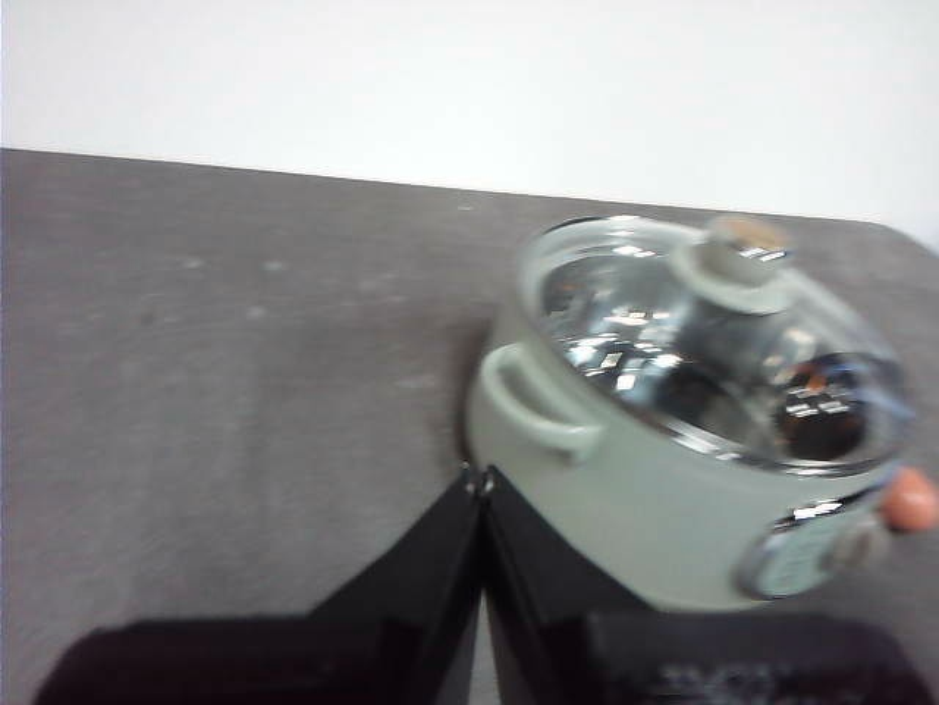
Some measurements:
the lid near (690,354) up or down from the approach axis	Down
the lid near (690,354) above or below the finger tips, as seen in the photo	Above
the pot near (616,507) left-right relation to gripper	Right
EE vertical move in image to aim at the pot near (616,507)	Down
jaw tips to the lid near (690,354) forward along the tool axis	35.7 centimeters
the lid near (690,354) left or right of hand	Right
